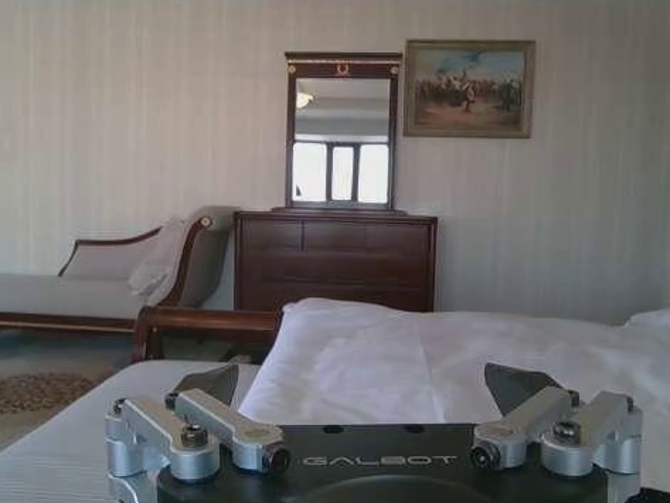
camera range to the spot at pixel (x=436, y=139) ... 11.7 feet
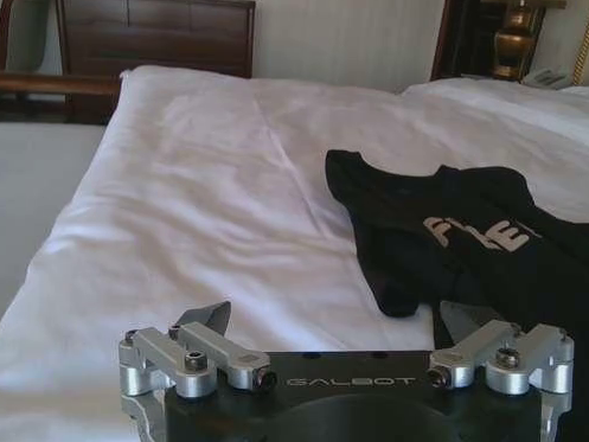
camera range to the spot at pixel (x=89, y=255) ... 1.5 feet
